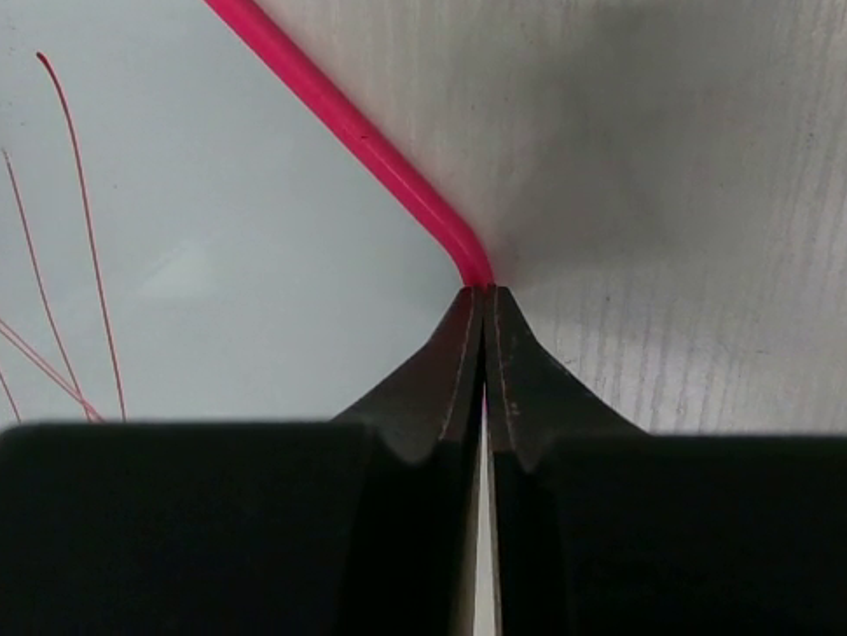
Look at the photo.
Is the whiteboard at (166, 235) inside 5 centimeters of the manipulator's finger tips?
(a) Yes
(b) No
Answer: (b)
